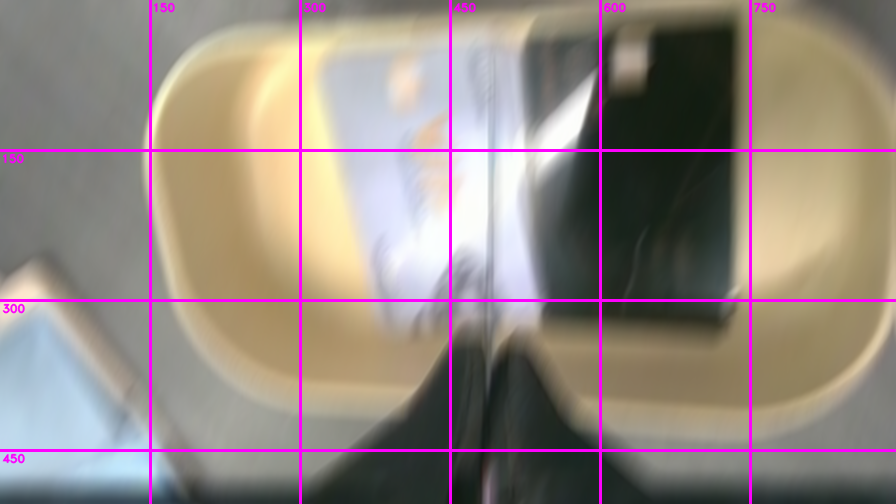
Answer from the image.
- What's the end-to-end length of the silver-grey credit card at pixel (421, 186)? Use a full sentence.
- Based on the photo, the length of the silver-grey credit card at pixel (421, 186) is estimated at 86 millimeters.
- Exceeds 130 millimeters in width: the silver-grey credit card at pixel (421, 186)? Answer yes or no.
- no
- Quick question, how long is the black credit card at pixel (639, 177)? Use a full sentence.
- At its longest, the black credit card at pixel (639, 177) measures roughly 86 millimeters.
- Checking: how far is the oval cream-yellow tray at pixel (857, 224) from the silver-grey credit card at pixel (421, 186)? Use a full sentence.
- The distance separating the oval cream-yellow tray at pixel (857, 224) and the silver-grey credit card at pixel (421, 186) is roughly 121 millimeters.
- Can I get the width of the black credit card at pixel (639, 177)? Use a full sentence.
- To fit around the black credit card at pixel (639, 177), the fingers should spread 55 millimeters.
